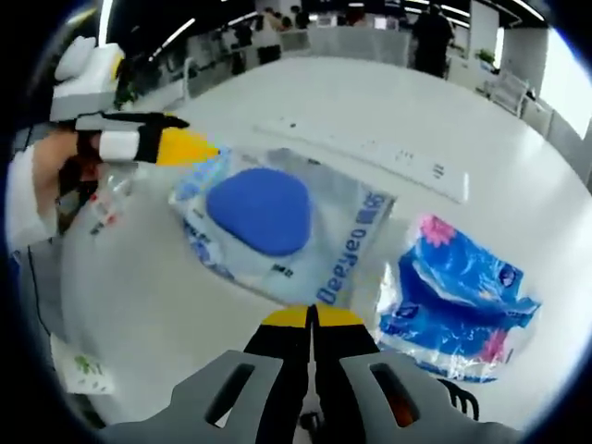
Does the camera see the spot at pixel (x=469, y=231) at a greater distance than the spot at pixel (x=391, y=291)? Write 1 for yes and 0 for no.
1
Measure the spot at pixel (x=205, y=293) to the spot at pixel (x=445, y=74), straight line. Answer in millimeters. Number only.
2959
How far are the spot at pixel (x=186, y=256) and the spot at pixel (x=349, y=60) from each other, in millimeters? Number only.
772
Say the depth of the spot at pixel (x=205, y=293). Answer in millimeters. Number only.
134
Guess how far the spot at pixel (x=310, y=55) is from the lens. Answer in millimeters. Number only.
686
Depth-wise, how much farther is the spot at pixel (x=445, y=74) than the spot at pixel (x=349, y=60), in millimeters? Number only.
976
